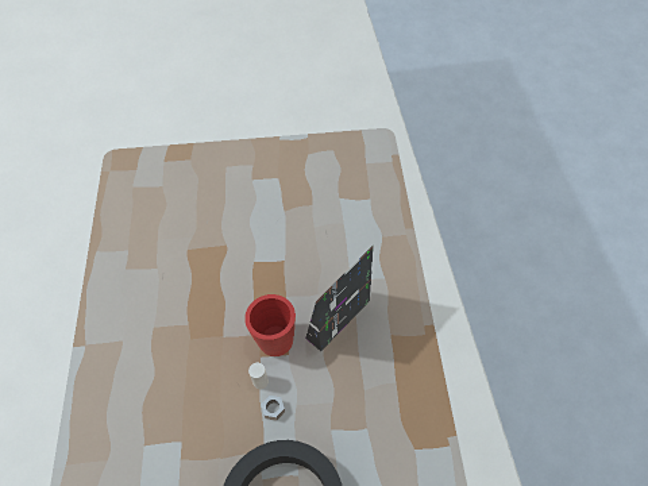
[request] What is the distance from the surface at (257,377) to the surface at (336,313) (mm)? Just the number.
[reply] 94
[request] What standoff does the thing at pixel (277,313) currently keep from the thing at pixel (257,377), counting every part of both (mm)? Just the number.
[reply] 16
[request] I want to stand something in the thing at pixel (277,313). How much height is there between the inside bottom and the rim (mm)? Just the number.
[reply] 49
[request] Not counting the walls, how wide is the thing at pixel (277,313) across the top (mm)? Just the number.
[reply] 38
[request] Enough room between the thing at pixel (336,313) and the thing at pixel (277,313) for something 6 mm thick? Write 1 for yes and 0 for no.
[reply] 1
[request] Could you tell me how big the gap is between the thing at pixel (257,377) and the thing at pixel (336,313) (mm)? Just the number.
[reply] 54
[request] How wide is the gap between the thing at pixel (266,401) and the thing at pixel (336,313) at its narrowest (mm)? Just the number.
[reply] 61
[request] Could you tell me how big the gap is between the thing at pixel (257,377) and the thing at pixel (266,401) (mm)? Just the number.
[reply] 12
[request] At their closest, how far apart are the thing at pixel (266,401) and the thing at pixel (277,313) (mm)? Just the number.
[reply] 41
